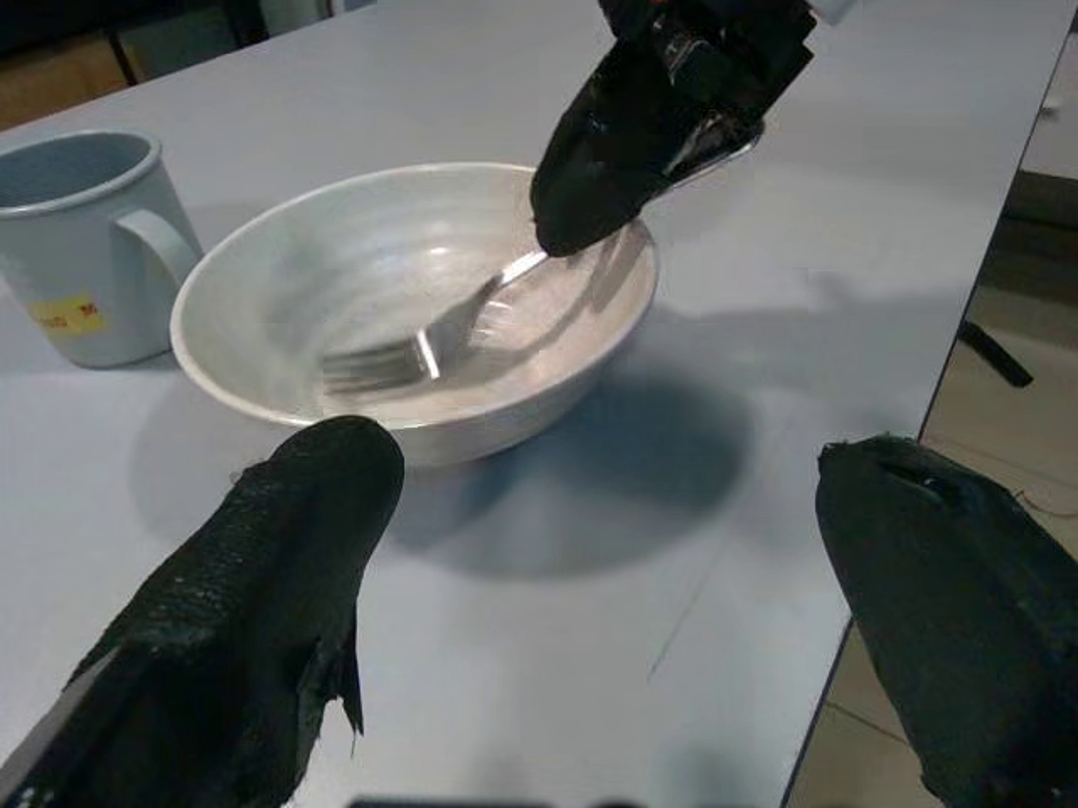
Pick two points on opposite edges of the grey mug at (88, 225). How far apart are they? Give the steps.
Physical size ~ 9.9 cm
Endpoints: (59, 137), (133, 361)
Size in pixels = sqrt((133 - 59)**2 + (361 - 137)**2) = 236 px
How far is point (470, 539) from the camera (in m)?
0.216
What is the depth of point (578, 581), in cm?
20.3
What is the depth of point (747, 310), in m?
0.286
